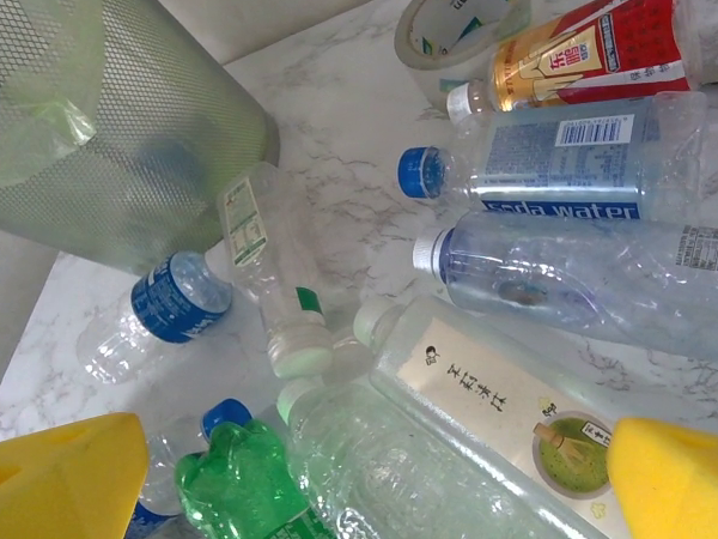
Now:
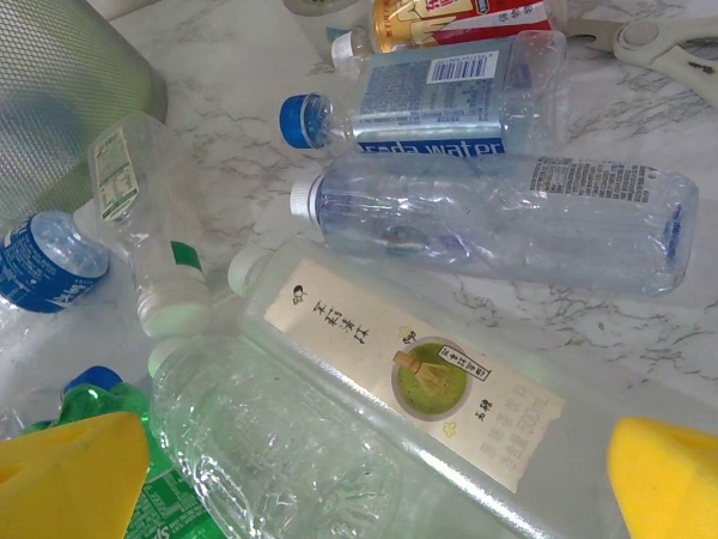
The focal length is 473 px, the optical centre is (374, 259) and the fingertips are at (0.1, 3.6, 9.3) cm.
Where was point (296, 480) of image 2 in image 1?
out of view
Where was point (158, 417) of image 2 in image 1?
[298, 462]
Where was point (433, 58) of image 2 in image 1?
[561, 119]
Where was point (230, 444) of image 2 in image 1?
[374, 501]
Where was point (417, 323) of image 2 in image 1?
[556, 396]
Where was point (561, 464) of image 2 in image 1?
out of view
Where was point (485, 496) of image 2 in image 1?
out of view
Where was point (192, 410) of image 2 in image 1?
[332, 460]
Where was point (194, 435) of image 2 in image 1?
[336, 485]
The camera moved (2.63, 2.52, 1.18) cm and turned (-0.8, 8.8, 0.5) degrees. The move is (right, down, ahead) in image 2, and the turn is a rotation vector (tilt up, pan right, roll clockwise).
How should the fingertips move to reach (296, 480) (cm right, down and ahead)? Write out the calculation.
Same point in image 1: out of view, so can't triangulate
Depth ~ 16.7 cm
Right of the camera = (x - centre x) * depth / focal length = (296 - 374) * 16.7 / 473 = -2.8 cm
Down from the camera = (y - centre y) * depth / focal length = (480 - 259) * 16.7 / 473 = 7.8 cm
Offset = (right, down, depth) - fingertips = (-2.8, 7.8, 16.7) - (0.1, 3.6, 9.3) = (-2.9, 4.2, 7.4) cm
If I closed now, would that point be between the fingertips? no
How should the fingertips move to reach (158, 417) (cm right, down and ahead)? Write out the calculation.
Same point in image 1: (298, 462)
Lens distortion: small
With the camera's turn undone = (298, 462) rotated by (0.8, -8.8, -0.5) degrees = (224, 463)
Parallax in x = 224 - 158 = 66 px
Pixels from centre = 224 - 374 = -150 px
Depth = (focal length * move right - pixels from centre * move ahead) / parallax = (473 * 2.63 - (-150) * 1.18) / 66 = (1243.99 - (-177)) / 66 = 1420.99 / 66 = 21.5 cm
Right of the camera = (x - centre x) * depth / focal length = (158 - 374) * 21.5 / 473 = -9.8 cm
Down from the camera = (y - centre y) * depth / focal length = (417 - 259) * 21.5 / 473 = 7.2 cm
Offset = (right, down, depth) - fingertips = (-9.8, 7.2, 21.5) - (0.1, 3.6, 9.3) = (-9.9, 3.6, 12.2) cm
If I closed now, would that point be between the fingertips? no
